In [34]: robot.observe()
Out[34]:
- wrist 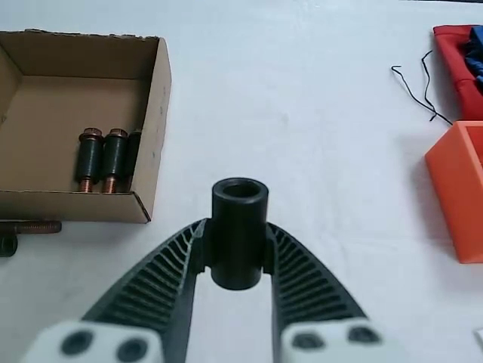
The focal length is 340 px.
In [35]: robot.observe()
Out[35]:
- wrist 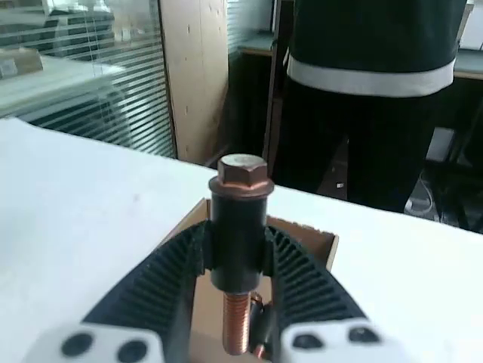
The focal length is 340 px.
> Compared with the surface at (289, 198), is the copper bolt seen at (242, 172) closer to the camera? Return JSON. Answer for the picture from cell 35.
{"result": true}
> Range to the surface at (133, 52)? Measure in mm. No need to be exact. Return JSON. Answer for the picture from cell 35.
{"result_mm": 1299}
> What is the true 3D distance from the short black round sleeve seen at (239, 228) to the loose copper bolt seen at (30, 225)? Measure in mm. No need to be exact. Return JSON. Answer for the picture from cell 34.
{"result_mm": 211}
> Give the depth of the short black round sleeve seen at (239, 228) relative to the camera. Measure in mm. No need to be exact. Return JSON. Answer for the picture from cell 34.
{"result_mm": 122}
